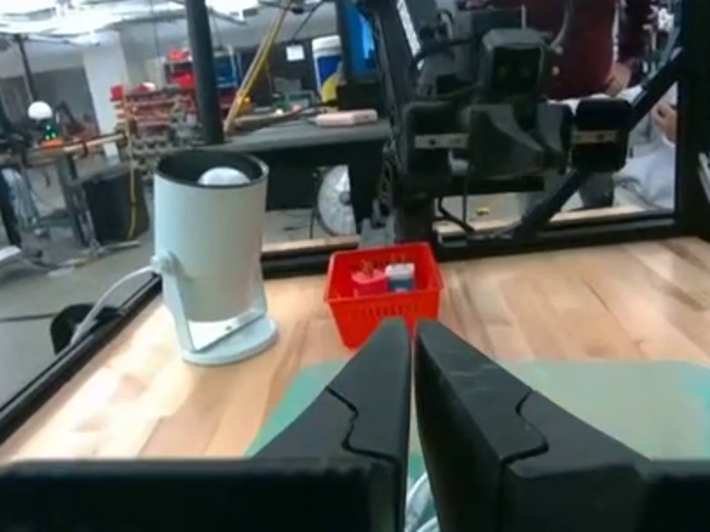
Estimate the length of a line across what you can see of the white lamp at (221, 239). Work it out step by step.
Physical span ≈ 17.1 cm
Edge pixels: (177, 338), (257, 160)
Apparent span = sqrt((257 - 177)^2 + (338 - 160)^2) = 195 px
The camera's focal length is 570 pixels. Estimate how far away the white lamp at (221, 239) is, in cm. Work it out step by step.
Distance from the camera = focal length * physical span / apparent span = 570 * 17.1 / 195 = 50.0 cm
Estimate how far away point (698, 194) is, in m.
0.596
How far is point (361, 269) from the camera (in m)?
0.547
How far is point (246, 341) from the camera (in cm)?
45.2
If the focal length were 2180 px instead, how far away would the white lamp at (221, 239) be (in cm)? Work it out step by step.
Distance from the camera = focal length * physical span / apparent span = 2180 * 17.1 / 195 = 191.2 cm
